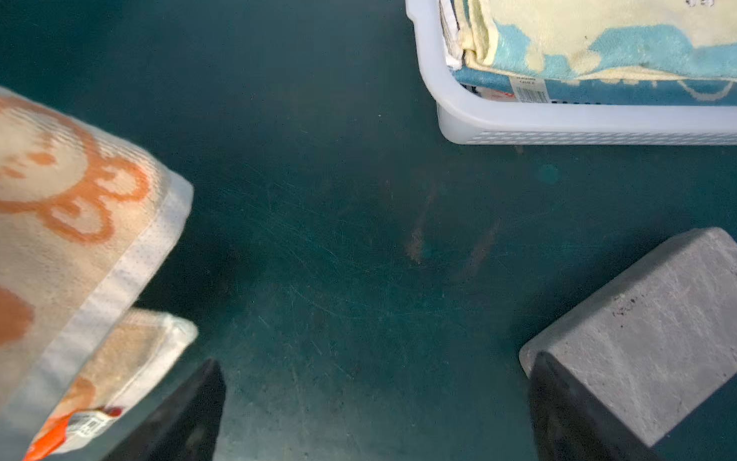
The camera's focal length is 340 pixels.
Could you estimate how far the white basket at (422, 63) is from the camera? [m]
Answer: 0.160 m.
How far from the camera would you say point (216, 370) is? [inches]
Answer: 4.0 in.
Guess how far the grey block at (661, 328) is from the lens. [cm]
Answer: 21.4 cm.
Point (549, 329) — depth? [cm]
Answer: 23.1 cm.
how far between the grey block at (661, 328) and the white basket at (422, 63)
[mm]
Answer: 207 mm.
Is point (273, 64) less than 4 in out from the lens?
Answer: No.
